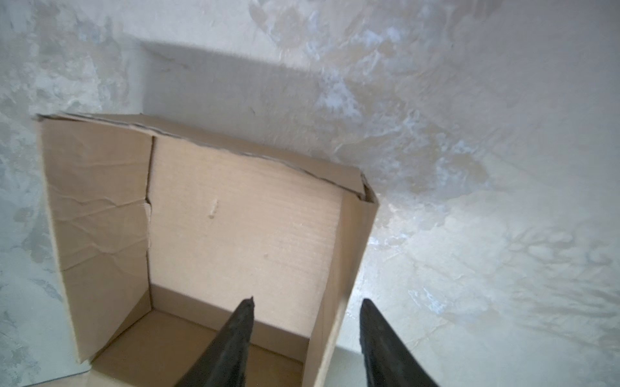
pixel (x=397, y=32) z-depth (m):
0.110
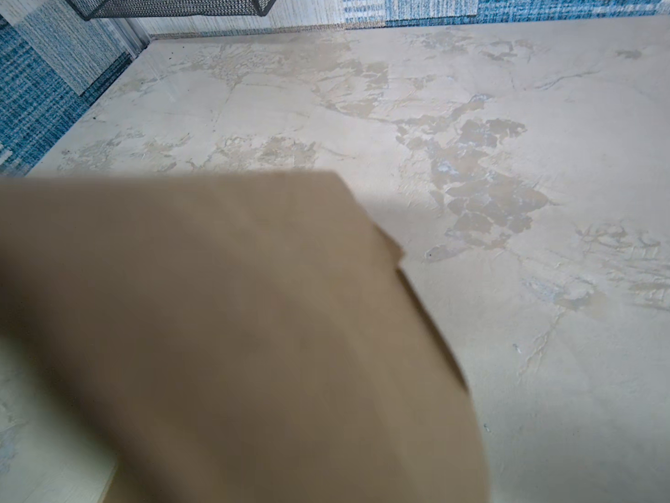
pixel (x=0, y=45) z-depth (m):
0.481
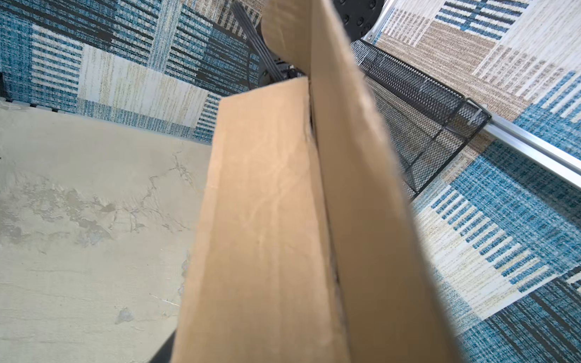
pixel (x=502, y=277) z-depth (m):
0.472
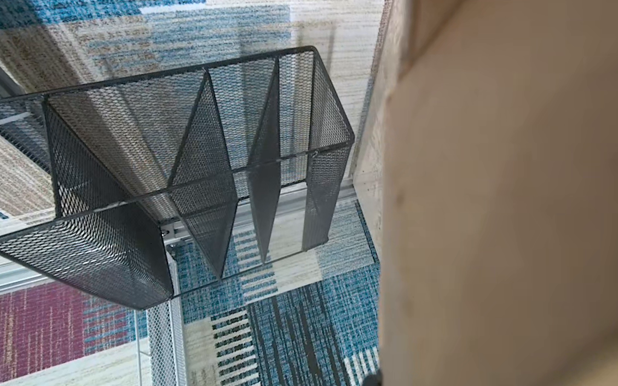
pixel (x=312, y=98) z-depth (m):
0.487
